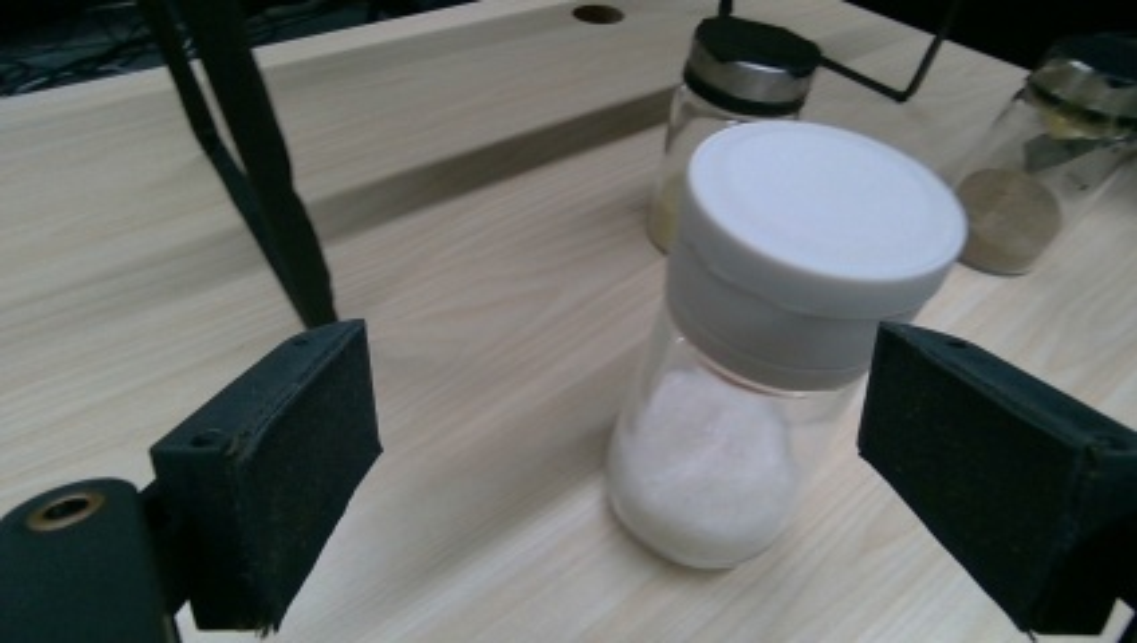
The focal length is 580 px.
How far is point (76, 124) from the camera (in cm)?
37.7
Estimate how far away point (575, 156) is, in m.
0.38
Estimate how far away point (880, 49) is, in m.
0.52
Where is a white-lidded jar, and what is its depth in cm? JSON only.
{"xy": [819, 242], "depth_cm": 11.1}
